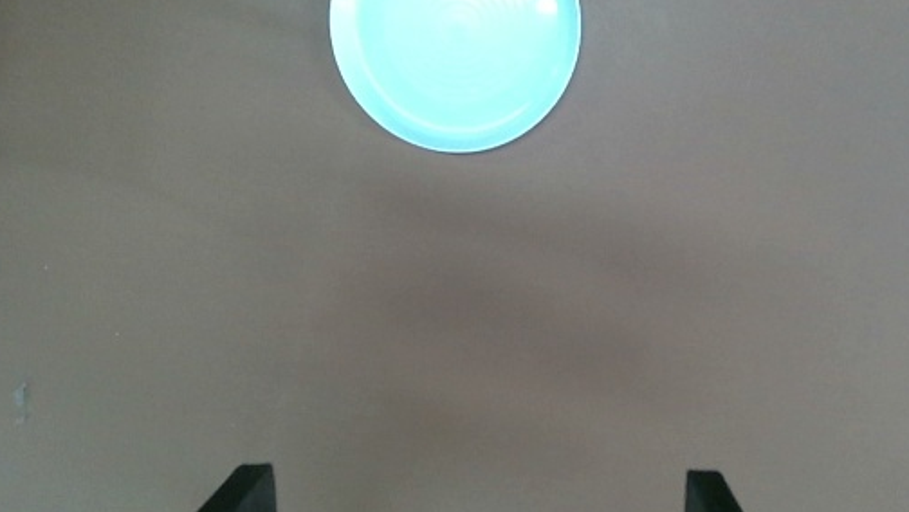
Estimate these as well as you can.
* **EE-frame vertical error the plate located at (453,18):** 7.0 inches up
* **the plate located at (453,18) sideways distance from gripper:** 1.8 inches to the left
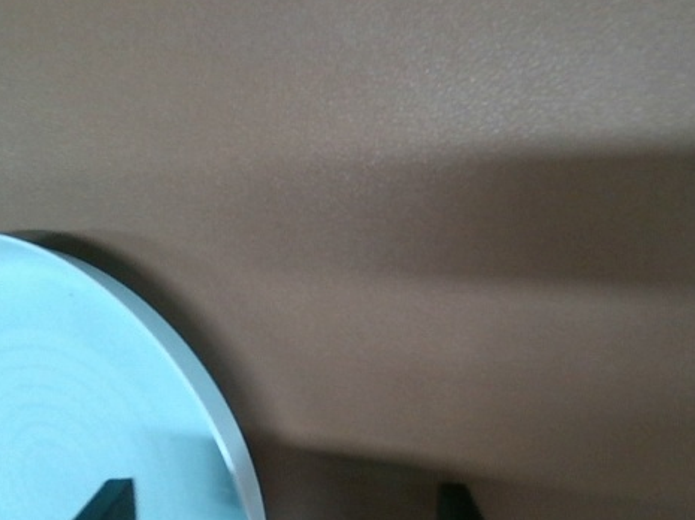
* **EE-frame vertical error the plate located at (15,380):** 1.0 inches up
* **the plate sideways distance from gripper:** 3.8 inches to the left
